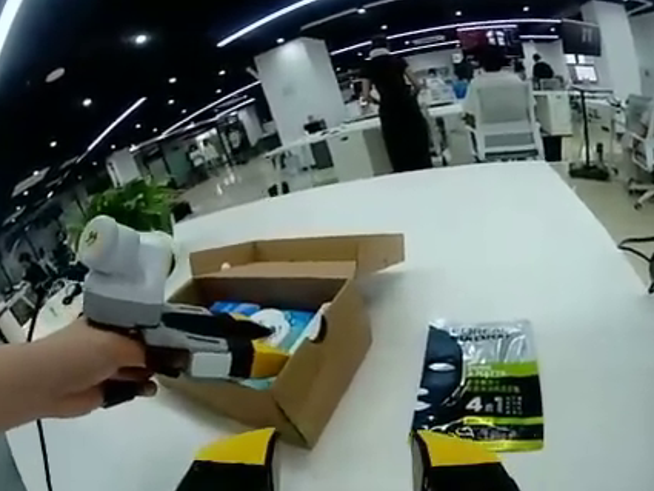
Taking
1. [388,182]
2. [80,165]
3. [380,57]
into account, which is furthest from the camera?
[80,165]

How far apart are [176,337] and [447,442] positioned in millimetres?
202

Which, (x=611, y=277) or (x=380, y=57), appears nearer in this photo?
(x=611, y=277)

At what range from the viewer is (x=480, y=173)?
820 mm

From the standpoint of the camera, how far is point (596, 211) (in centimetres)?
184.4

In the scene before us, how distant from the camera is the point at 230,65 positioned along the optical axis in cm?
499.7

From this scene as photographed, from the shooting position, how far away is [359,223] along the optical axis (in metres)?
0.712

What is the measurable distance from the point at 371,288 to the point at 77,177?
6.432 m

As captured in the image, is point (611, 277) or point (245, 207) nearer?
point (611, 277)

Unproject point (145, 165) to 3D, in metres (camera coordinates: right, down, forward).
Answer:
(-3.266, -1.544, 5.095)

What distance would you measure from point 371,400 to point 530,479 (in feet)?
0.560

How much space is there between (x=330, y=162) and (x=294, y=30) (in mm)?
2477

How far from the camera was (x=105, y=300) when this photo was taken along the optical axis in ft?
0.605

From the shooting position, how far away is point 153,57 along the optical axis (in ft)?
11.135

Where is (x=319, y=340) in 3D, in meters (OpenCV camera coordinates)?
(-0.007, 0.084, 0.277)

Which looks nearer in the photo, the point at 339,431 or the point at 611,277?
the point at 339,431

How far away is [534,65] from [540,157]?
4120mm

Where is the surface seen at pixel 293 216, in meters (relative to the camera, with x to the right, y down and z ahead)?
(-0.097, -0.085, 0.928)

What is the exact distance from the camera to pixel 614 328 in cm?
24.3

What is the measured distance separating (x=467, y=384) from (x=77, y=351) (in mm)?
329

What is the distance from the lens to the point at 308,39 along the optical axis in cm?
497.3

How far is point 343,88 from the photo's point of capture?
567.8 cm

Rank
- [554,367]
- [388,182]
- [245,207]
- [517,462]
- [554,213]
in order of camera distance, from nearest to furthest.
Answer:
[517,462] < [554,367] < [554,213] < [388,182] < [245,207]
